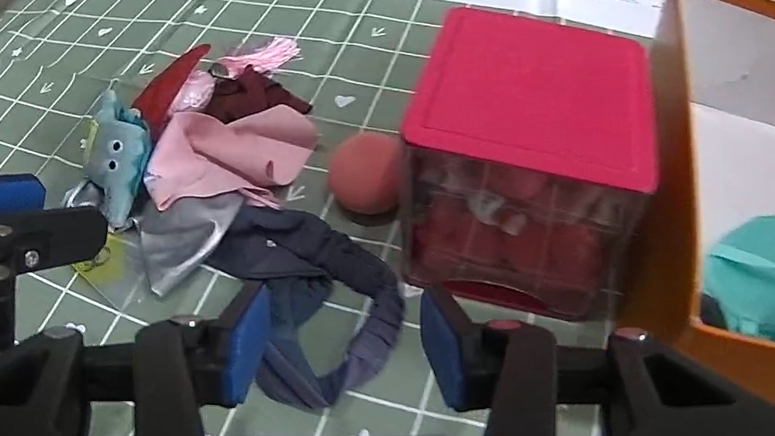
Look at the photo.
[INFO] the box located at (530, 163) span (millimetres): 155
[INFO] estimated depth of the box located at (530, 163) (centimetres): 23.4
